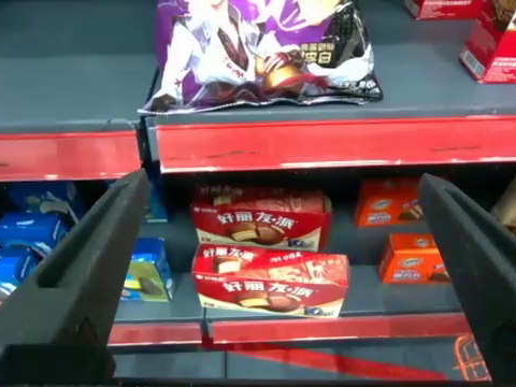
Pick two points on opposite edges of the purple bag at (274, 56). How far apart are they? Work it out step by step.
True size: about 16.8 cm
Opposite edges: (158, 56), (373, 56)
Size in pixels = 373 - 158 = 215 px
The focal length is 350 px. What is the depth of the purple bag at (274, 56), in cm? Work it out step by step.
Distance = focal length * true size / size in pixels = 350 * 16.8 / 215 = 27.3 cm
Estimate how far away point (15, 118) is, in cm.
30.6
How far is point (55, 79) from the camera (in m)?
0.35
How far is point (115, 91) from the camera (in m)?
0.33
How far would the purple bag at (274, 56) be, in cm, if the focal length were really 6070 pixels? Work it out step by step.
Distance = focal length * true size / size in pixels = 6070 * 16.8 / 215 = 474.3 cm
